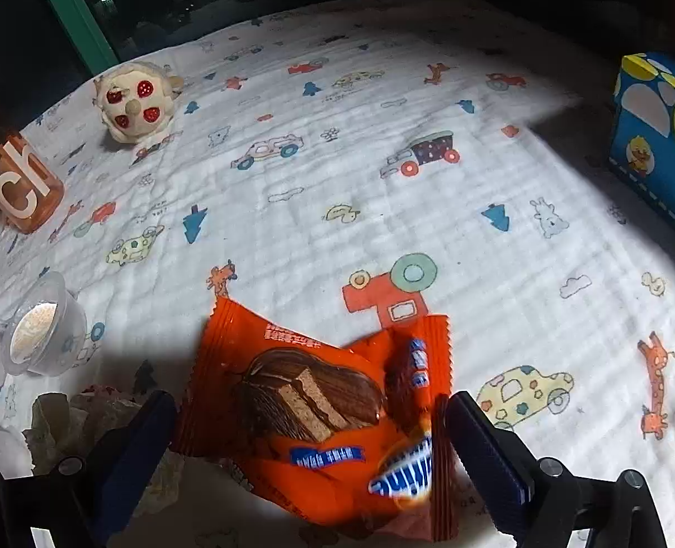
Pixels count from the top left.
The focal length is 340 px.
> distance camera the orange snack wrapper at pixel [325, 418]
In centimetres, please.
approximately 10.1 centimetres
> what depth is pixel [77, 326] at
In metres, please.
approximately 0.162 metres
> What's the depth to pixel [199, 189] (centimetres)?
approximately 22.0 centimetres
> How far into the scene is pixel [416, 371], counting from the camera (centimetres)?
approximately 11.0 centimetres
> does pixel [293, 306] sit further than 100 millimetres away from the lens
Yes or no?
yes
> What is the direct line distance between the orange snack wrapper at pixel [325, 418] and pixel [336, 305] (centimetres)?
approximately 5.9 centimetres
